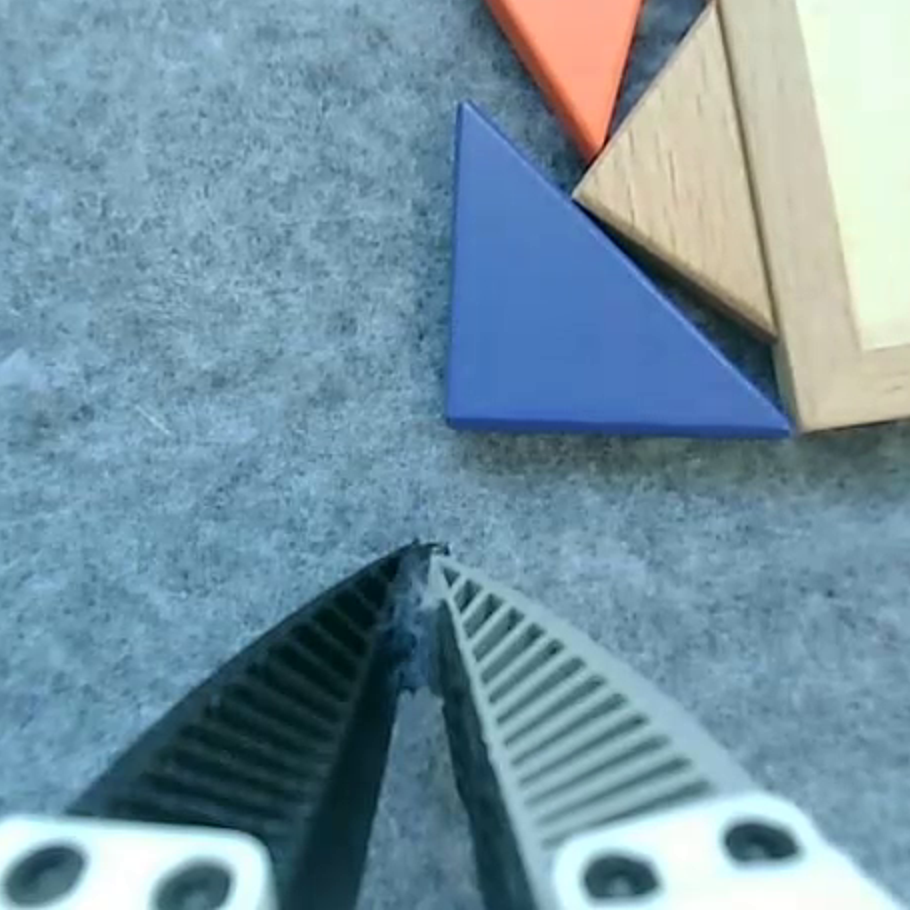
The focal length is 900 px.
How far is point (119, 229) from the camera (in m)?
0.136
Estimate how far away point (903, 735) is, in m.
0.124
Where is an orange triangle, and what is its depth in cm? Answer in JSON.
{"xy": [567, 5], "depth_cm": 12.2}
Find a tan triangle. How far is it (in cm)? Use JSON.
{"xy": [669, 189], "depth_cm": 12.0}
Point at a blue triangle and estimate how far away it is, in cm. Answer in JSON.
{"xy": [567, 345], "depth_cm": 12.0}
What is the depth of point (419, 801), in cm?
12.7
